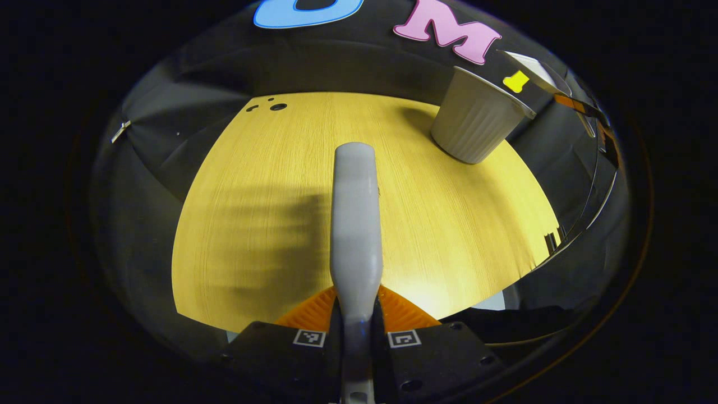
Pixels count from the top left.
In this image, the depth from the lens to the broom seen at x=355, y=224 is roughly 115 mm.
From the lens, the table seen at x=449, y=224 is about 288 mm away.
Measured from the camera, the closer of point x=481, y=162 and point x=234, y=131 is point x=234, y=131.
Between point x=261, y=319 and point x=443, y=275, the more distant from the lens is point x=443, y=275.
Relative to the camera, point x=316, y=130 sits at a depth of 376 mm.
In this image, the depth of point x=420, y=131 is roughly 437 mm.
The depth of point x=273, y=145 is 334 mm.
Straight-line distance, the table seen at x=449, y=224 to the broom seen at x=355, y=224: 239 mm.
